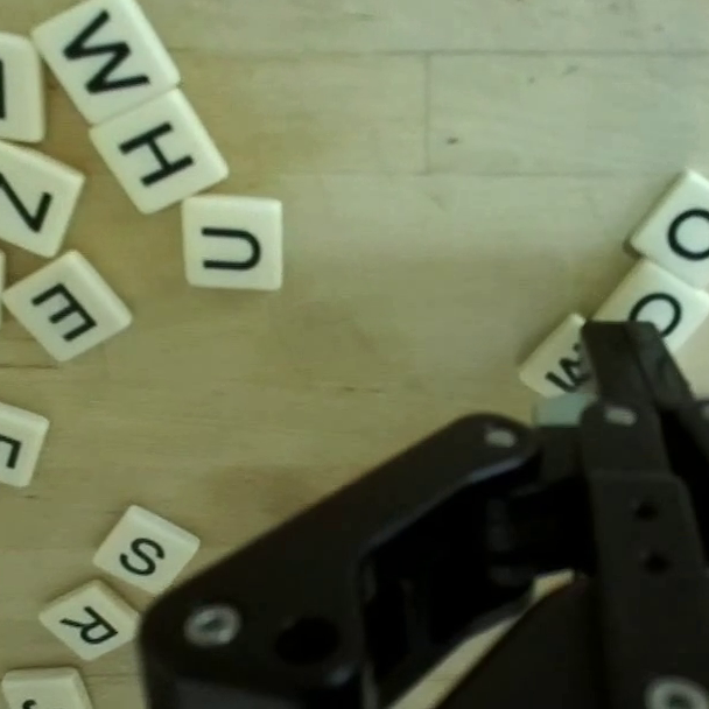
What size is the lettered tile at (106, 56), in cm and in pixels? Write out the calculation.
Actual size ≈ 1.9 cm
Opposite edges: (61, 83), (152, 29)
Apparent size = √((152 − 61)² + (83 − 29)²) = 106 px
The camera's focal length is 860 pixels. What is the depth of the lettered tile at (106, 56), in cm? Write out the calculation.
Distance from the camera = focal length × actual size ÷ apparent size = 860 × 1.9 ÷ 106 = 15.4 cm
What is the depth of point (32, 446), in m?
0.19
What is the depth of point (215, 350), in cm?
18.2
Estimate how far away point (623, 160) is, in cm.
16.6
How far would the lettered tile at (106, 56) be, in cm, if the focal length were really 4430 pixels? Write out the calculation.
Distance from the camera = focal length × actual size ÷ apparent size = 4430 × 1.9 ÷ 106 = 79.4 cm
